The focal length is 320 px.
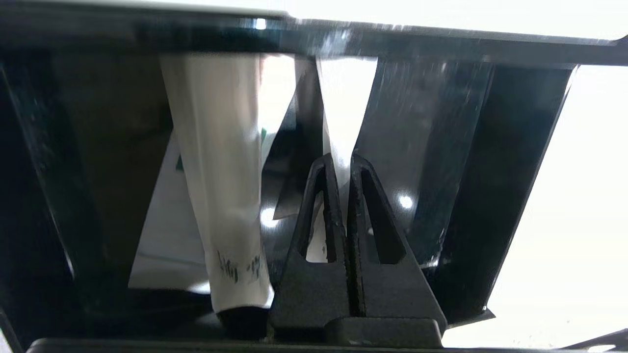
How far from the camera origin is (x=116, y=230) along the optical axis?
143 mm

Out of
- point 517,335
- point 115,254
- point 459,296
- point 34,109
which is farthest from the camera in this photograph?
point 517,335

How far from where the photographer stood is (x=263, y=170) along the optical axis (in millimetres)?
142

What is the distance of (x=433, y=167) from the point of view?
0.575 feet

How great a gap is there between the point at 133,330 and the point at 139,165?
0.275 ft

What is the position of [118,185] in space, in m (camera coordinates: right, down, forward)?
(-0.084, 0.002, 0.136)

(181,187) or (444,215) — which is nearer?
(181,187)

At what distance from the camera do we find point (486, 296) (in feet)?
0.563

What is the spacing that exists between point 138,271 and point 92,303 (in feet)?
0.083

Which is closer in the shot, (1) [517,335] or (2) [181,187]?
(2) [181,187]

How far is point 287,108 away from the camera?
0.132 metres

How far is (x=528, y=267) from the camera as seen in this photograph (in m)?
0.252

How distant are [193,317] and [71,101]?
4.48 inches

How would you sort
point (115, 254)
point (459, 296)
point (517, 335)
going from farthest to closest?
point (517, 335), point (459, 296), point (115, 254)

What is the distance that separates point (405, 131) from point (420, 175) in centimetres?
2.8

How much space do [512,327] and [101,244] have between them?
0.320m

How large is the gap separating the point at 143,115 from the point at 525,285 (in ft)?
0.978

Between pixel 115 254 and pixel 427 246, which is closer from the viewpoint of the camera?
pixel 115 254

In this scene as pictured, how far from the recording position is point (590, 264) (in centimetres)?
27.4

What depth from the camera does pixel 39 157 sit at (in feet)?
0.406

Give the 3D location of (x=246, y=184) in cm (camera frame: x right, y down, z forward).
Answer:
(-2.6, 0.1, 12.0)

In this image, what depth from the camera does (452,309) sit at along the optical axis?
178 mm

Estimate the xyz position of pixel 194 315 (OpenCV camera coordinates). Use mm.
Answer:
(-62, 69, 164)
